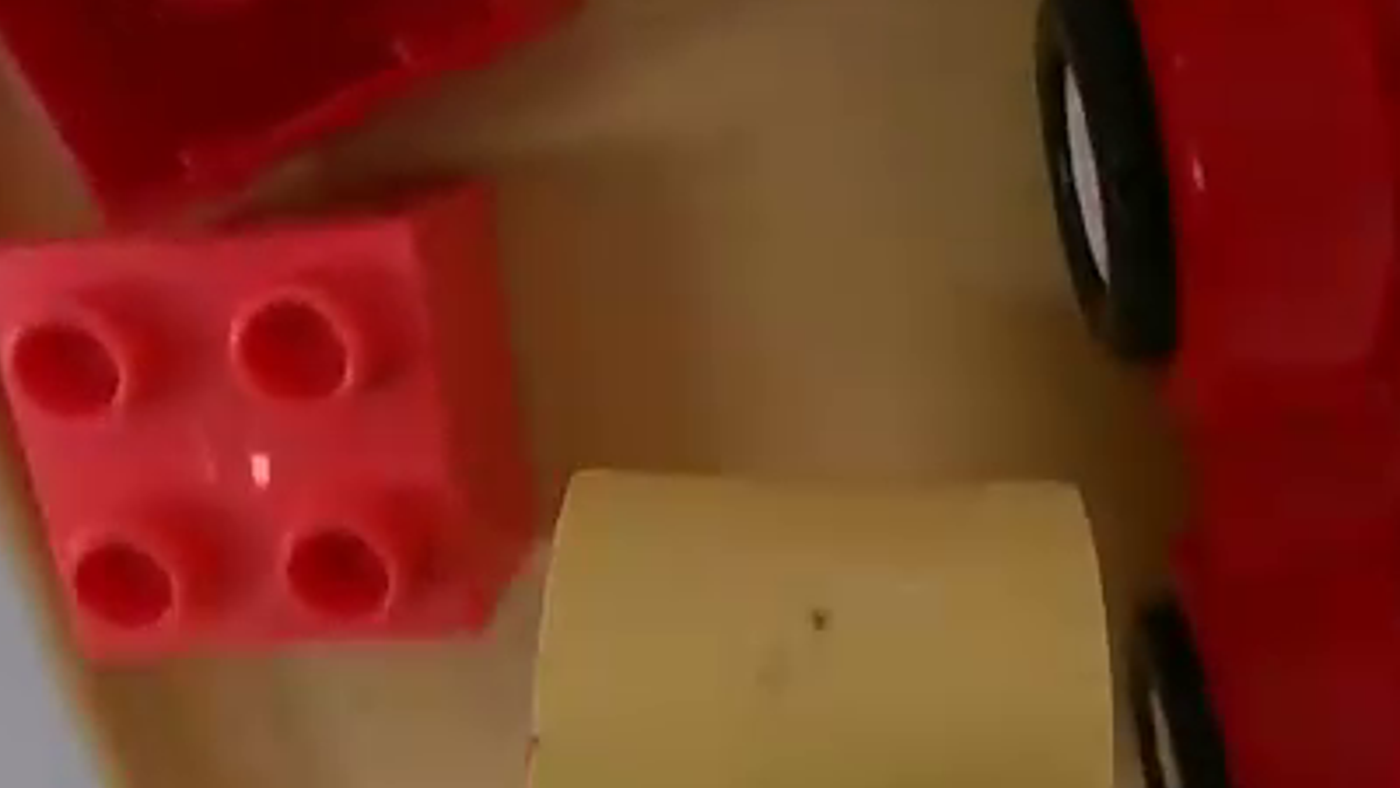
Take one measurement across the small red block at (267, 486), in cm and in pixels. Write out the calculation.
Physical size ≈ 3.1 cm
Endpoints: (234, 230), (288, 643)
Size in the image = √((288 - 234)² + (643 - 230)²) = 417 px
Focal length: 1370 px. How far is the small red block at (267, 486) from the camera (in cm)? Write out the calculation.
Depth = focal length · physical size / size in the image = 1370 · 3.1 / 417 = 10.2 cm
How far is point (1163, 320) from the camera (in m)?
0.09
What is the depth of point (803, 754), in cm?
7.3
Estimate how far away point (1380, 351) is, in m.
0.09
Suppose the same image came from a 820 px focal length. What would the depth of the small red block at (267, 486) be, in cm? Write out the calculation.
Depth = focal length · physical size / size in the image = 820 · 3.1 / 417 = 6.1 cm
